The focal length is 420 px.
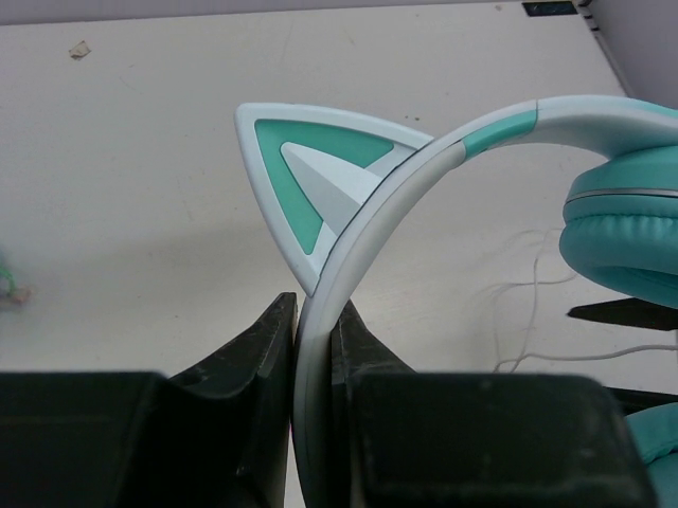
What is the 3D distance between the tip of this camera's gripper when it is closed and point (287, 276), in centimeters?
35.4

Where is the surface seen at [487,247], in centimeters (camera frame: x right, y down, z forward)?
(21.1, -1.5, 55.8)

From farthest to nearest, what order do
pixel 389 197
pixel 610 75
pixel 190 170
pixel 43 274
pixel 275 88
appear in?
pixel 610 75, pixel 275 88, pixel 190 170, pixel 43 274, pixel 389 197

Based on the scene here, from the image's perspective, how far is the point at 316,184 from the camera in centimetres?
10.9

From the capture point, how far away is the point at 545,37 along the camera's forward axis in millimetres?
710

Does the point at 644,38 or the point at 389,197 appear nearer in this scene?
the point at 389,197

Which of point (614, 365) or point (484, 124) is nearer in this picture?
point (484, 124)

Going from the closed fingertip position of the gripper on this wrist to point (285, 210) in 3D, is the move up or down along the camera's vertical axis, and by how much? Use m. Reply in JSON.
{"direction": "up", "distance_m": 0.029}

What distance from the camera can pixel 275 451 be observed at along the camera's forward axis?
91 millimetres

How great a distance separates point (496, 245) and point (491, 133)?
486mm

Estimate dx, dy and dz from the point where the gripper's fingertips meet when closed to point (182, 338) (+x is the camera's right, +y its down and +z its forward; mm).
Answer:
(-158, 72, 309)

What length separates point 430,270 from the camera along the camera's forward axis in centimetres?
53.4

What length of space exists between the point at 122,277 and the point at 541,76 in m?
0.698

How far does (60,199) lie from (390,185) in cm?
50.5

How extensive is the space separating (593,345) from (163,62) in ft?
2.264

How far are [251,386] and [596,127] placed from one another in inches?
4.53

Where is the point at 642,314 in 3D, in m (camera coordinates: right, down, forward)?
(0.222, 0.041, 0.293)

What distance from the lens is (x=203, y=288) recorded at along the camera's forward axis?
1.572 ft

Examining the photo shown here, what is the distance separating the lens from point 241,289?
1.594 feet

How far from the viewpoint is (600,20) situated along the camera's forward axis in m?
0.783

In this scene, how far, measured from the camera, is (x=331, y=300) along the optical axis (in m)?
0.109

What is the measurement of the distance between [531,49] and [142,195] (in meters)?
0.659

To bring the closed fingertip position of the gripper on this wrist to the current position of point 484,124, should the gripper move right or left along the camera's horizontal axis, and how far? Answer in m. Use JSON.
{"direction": "right", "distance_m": 0.046}

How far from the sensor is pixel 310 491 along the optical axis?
106 mm

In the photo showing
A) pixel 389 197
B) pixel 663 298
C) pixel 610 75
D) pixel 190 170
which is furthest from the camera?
pixel 610 75

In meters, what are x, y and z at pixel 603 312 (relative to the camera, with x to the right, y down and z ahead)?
(0.205, 0.041, 0.309)

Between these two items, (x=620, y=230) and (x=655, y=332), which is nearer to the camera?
(x=620, y=230)
